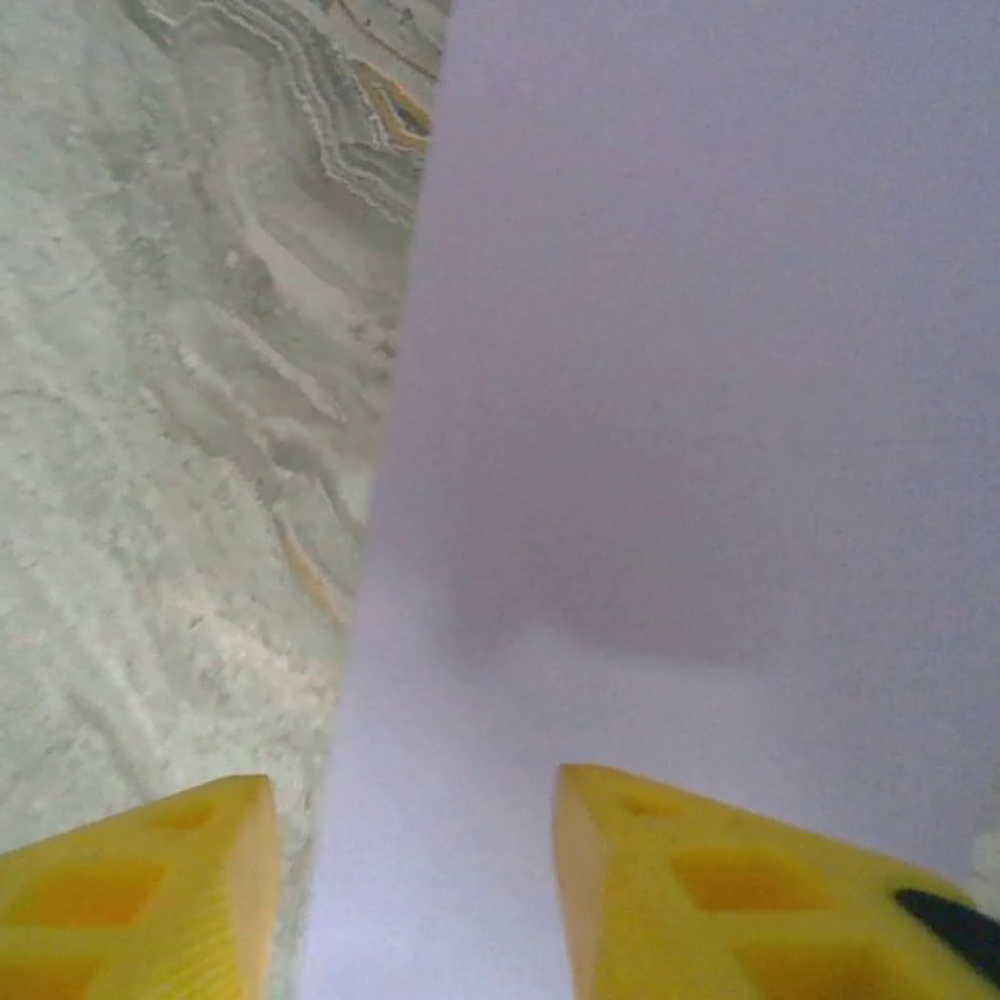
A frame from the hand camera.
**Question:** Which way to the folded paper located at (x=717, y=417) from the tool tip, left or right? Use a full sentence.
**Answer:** To grasp the folded paper located at (x=717, y=417), the jaws have to slide right.

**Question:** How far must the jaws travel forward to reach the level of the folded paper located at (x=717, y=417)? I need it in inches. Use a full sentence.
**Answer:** Counting only the direction the gripper points, the folded paper located at (x=717, y=417) is ahead of the jaw tips by 2.0 in.

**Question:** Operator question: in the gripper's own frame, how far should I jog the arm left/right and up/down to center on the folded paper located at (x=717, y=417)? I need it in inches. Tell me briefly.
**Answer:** Move 1.9 in right and 1.1 in up.

